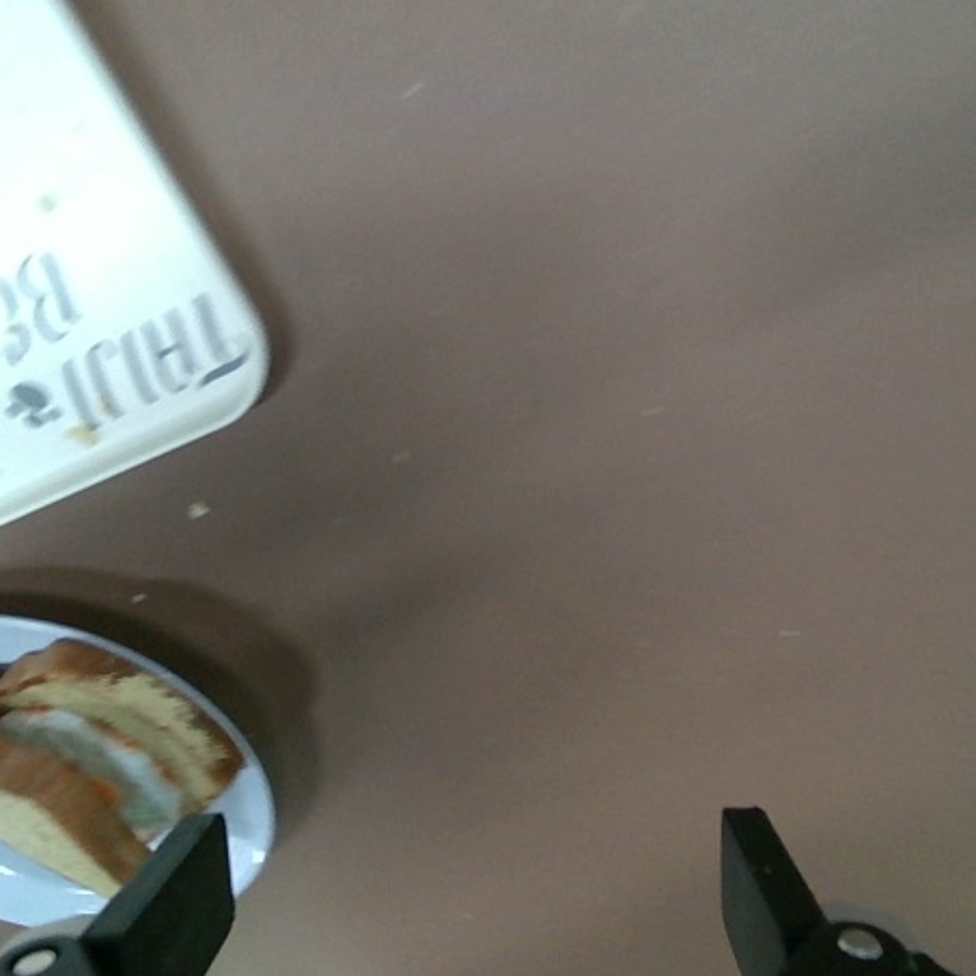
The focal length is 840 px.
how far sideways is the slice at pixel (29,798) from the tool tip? Left by 18.4cm.
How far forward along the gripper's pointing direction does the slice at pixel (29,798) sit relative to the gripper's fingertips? 15.1cm.
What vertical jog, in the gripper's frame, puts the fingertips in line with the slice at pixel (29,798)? Down by 6.6cm.
